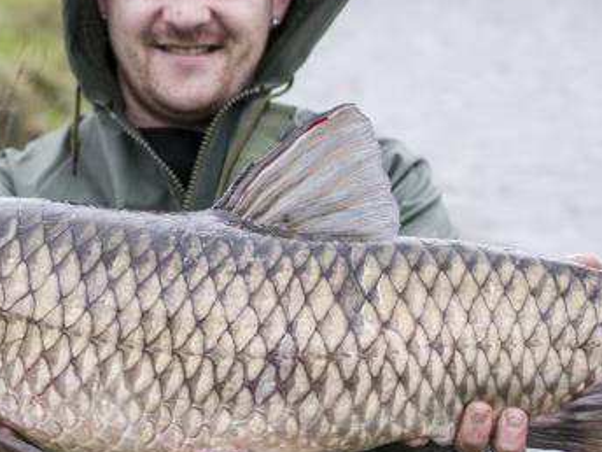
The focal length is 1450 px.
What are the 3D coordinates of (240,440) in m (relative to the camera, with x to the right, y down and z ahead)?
(-0.10, 0.34, 2.29)

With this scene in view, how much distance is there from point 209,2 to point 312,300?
1071 mm

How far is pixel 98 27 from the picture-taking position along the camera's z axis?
3448 millimetres

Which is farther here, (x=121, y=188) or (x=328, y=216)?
(x=121, y=188)

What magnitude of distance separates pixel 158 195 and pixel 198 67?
30 centimetres

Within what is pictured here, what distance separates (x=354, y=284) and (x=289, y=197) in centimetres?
18

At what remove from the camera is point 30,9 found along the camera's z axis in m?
13.8

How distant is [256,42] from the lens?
10.7ft

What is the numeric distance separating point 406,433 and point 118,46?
4.28 feet

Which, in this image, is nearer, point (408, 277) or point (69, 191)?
point (408, 277)

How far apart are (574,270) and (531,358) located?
0.52 ft

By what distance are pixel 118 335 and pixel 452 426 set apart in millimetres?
566

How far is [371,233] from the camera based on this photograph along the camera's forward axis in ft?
7.78

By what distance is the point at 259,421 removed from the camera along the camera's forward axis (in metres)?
2.29

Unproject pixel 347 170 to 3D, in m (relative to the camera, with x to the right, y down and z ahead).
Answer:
(0.08, -0.09, 2.38)

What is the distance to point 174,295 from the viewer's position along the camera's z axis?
7.40ft

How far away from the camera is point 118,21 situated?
3.23 meters

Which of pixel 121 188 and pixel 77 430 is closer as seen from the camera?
pixel 77 430

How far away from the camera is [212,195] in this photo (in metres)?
3.10

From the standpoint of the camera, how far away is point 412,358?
232 centimetres

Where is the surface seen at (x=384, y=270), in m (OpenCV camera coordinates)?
(0.13, 0.07, 2.32)
